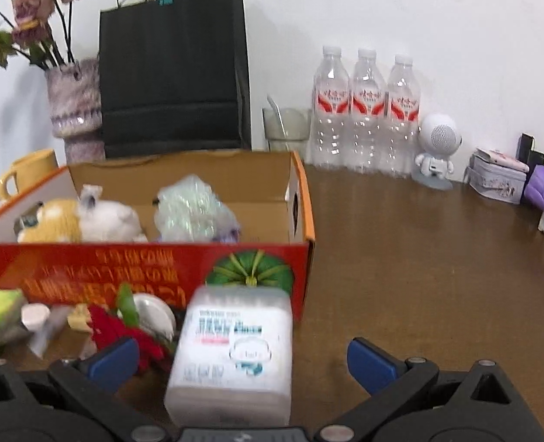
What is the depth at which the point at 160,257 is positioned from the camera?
19.9 centimetres

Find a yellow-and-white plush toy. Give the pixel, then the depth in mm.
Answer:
[79,221], 289 mm

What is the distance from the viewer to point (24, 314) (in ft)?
0.658

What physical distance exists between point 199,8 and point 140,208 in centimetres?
32.4

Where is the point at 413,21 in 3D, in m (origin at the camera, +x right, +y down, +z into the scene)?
(0.264, -0.372, 0.466)

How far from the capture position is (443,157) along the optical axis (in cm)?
51.5

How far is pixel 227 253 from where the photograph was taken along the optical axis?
198 mm

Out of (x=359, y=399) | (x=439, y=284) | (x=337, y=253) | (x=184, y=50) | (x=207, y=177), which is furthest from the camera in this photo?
(x=184, y=50)

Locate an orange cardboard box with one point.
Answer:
(138,266)

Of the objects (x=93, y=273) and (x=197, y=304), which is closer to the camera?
(x=197, y=304)

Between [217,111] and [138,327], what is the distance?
39.3 centimetres

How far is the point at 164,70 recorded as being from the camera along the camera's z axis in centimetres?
46.3

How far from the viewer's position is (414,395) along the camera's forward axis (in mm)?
66

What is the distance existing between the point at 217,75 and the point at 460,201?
1.428 feet

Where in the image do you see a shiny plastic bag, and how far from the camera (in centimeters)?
(191, 211), 24.3 centimeters

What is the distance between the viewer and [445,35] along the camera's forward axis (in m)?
0.465

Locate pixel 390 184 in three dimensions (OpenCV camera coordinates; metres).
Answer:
(0.201, -0.066, 0.523)

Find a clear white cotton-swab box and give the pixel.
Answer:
(233, 354)

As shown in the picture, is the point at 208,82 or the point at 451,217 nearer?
the point at 451,217

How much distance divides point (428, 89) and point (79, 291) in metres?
0.620

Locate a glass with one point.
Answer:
(287, 128)

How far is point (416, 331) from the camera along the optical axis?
22.2cm
